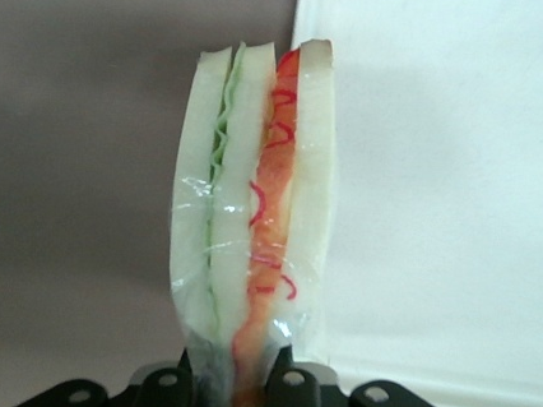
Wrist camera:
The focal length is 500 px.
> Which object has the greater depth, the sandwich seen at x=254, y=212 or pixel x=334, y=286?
pixel x=334, y=286
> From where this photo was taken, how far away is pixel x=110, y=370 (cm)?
roughly 32.2 cm
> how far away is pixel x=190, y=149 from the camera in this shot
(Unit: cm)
roughly 13.9 cm
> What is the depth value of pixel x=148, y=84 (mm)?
roughly 247 mm
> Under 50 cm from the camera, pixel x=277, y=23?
yes
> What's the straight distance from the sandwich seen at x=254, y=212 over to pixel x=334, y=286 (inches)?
roughly 6.4 in
